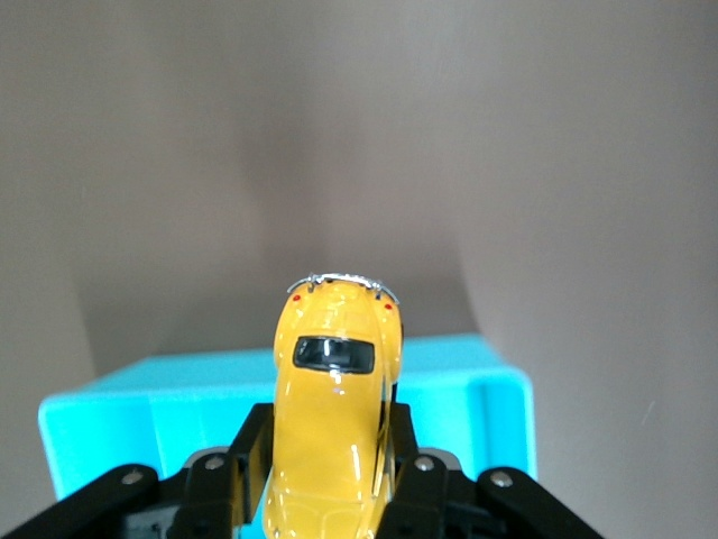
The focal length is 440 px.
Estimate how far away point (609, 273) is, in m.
0.330
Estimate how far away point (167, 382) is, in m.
0.285
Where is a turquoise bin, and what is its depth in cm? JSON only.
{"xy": [163, 409], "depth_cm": 38.5}
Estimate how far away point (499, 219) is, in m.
0.331
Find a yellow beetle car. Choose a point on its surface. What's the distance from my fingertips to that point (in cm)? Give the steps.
Where the fingertips would meet: at (333, 429), depth ≈ 16.4 cm
Yellow beetle car: at (338, 339), depth ≈ 15.0 cm
Ahead = object depth - fingertip depth = 15.0 - 16.4 = -1.4 cm
Right of the fingertips ≈ 0.3 cm
Down from the fingertips ≈ -3.6 cm
Straight-line distance = sqrt(ahead^2 + right^2 + down^2) = sqrt((-1.4)^2 + 0.3^2 + (-3.6)^2) = 3.9 cm
